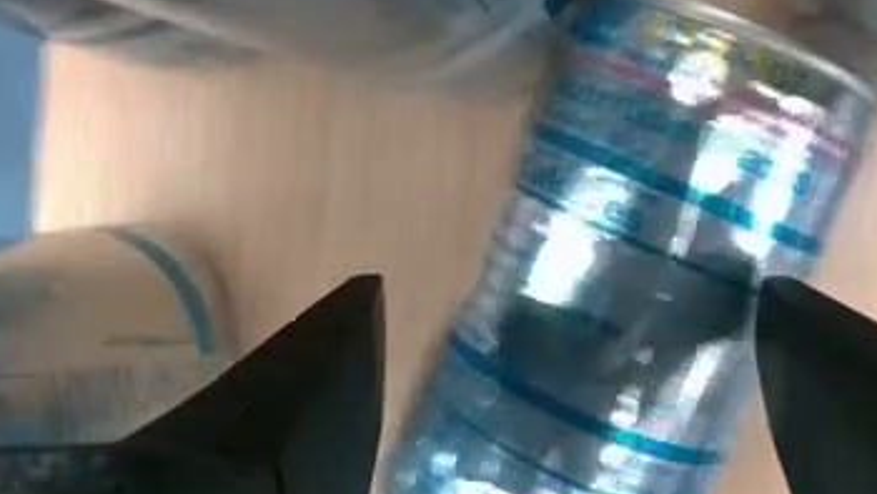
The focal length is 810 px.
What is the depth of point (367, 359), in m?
0.09
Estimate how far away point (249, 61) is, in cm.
15.3
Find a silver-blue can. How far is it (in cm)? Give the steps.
Pixel: (660, 284)
Edge pixels: (474, 290), (746, 398)
Size in the image = √((746 - 474)² + (398 - 290)²) = 293 px
Actual size ≈ 4.0 cm
Depth = focal length · actual size / size in the image = 810 · 4.0 / 293 = 11.1 cm
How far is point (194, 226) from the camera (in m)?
0.16
